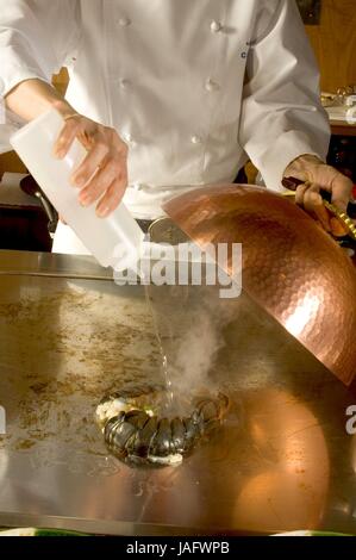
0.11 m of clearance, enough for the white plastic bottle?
yes
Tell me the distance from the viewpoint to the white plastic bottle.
roughly 1.25 m
